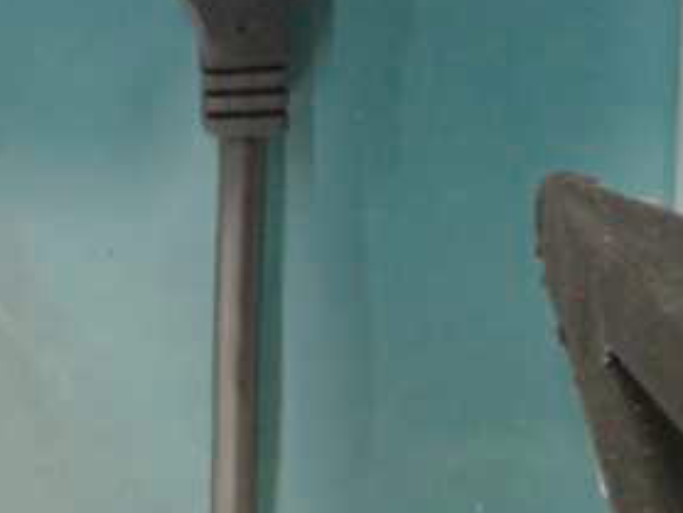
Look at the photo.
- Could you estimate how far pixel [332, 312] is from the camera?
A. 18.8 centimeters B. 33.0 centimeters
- A. 18.8 centimeters
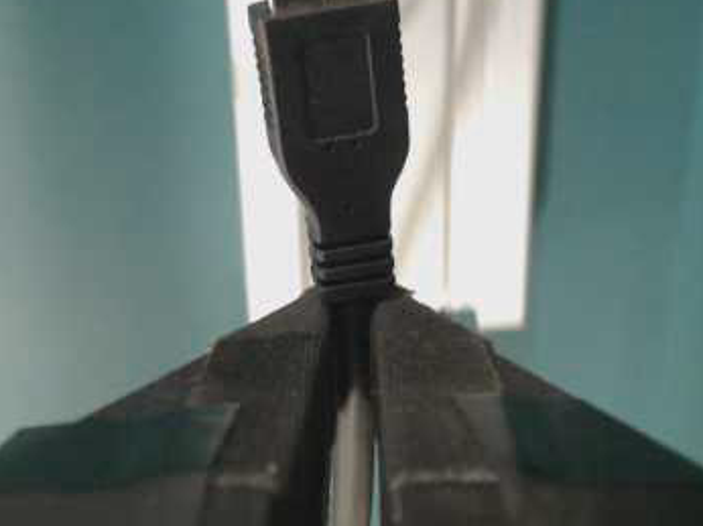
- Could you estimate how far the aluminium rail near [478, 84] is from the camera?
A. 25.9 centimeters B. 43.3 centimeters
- A. 25.9 centimeters
